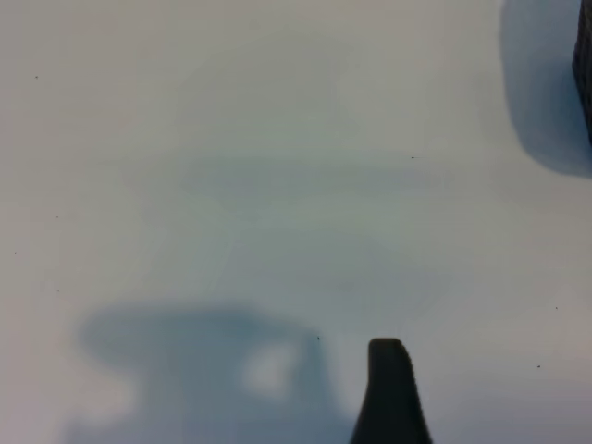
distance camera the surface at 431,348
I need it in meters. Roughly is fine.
0.30 meters
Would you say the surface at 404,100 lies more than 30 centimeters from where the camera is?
yes
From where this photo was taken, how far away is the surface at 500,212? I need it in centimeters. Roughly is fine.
34 centimeters
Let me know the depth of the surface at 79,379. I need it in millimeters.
307 millimeters
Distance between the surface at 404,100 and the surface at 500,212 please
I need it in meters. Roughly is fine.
0.12 meters
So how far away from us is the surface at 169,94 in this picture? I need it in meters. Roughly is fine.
0.39 meters
